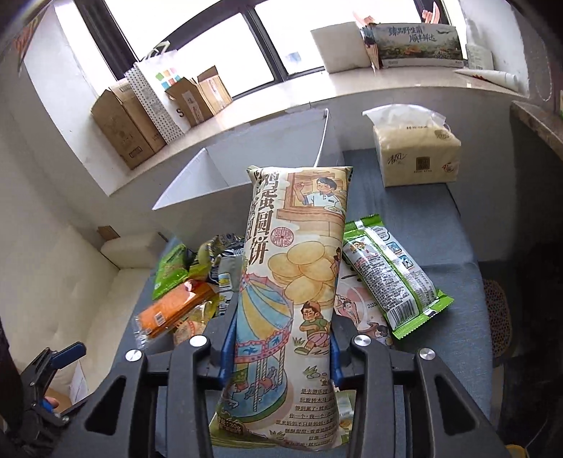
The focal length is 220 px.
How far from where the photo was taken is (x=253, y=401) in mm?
70

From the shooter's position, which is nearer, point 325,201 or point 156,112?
point 325,201

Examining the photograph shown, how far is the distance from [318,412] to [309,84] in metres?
0.696

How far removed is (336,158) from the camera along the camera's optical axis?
333mm

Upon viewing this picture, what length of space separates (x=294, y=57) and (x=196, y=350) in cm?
103.8

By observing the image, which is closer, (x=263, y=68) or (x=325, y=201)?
(x=325, y=201)

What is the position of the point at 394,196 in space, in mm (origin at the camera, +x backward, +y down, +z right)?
(-307, -52, 174)

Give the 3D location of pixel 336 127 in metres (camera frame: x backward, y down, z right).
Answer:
(-0.411, -0.209, 0.113)

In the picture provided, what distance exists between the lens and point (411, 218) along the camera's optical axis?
26.7 centimetres

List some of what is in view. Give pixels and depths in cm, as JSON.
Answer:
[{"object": "long green pack", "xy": [390, 278], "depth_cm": 19.4}, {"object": "long cream biscuit bag", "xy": [293, 252], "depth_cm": 9.8}, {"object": "tissue pack", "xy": [415, 151], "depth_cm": 26.3}]

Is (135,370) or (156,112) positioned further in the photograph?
(156,112)

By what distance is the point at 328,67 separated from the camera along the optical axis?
59.4 centimetres

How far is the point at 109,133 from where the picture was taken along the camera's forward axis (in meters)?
0.704

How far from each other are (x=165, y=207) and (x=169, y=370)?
0.306 m

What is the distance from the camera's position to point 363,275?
0.208 m

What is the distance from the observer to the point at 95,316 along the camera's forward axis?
85.4 cm

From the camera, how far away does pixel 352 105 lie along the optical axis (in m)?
0.366

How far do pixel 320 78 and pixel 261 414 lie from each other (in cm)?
77.8
